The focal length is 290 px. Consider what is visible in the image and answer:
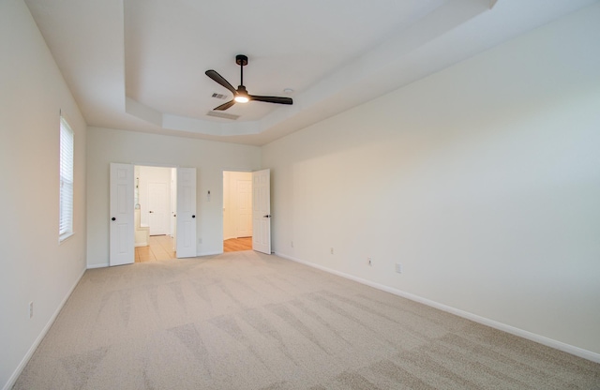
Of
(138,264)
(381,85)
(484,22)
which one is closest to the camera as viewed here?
(484,22)

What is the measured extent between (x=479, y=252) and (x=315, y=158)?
3.25 metres

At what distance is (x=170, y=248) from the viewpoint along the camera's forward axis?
7688 millimetres

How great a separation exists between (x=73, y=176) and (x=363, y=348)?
456 cm

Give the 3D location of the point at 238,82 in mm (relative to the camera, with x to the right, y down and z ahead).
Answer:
(-920, -1679, 4289)

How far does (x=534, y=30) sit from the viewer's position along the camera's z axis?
8.64ft

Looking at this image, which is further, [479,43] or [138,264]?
[138,264]

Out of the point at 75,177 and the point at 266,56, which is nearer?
the point at 266,56

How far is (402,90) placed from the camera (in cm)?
382

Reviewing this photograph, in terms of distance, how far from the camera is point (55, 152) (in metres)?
3.11

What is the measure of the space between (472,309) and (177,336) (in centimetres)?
306

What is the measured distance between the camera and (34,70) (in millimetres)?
2457

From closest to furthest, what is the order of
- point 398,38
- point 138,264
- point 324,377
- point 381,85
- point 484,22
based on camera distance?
point 324,377 < point 484,22 < point 398,38 < point 381,85 < point 138,264

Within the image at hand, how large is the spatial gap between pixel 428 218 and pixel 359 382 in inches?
84.5

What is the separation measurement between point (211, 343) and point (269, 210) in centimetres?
436

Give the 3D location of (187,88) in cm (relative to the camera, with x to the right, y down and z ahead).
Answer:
(-177, -167, 450)

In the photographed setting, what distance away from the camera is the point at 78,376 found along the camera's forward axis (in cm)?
213

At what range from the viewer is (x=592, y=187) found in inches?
92.1

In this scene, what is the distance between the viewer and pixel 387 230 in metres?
4.04

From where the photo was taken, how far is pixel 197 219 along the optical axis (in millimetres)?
6699

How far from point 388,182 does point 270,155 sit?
3784mm

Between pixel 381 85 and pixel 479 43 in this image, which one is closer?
pixel 479 43

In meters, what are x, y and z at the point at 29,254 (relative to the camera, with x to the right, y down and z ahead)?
(-2.25, 0.49, 2.38)
